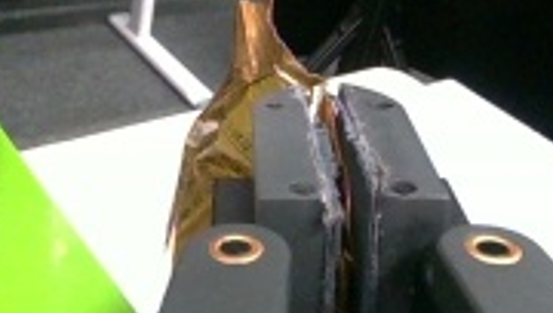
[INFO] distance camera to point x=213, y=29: 81.6 in
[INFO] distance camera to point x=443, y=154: 18.0 in
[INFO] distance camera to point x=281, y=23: 61.3 in
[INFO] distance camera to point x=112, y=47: 72.1 in
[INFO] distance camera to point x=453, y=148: 18.4 in
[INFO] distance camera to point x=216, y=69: 73.9 in
